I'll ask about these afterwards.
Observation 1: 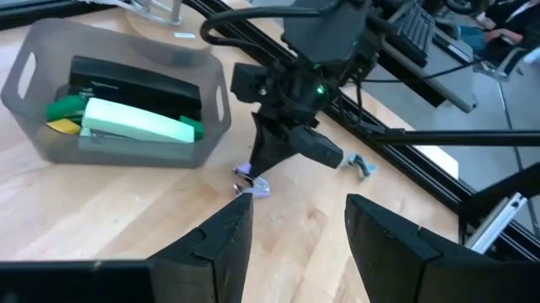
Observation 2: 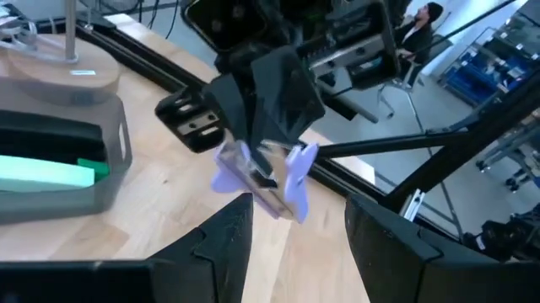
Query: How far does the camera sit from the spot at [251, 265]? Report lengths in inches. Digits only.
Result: 14.3
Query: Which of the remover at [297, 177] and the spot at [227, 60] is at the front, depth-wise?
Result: remover at [297, 177]
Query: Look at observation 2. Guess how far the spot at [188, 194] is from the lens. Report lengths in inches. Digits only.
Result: 15.5
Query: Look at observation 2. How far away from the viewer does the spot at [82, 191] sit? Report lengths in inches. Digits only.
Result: 11.4
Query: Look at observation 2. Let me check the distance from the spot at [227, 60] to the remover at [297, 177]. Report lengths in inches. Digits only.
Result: 4.6
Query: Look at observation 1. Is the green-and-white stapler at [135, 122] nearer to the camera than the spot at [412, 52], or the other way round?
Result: green-and-white stapler at [135, 122]
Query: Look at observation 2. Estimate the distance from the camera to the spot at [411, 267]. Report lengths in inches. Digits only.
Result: 2.5
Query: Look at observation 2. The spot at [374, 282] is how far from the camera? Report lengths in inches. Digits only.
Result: 3.2
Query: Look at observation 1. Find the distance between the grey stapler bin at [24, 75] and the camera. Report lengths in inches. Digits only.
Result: 10.3
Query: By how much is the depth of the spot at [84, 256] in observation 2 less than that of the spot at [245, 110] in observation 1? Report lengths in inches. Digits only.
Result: 6.6
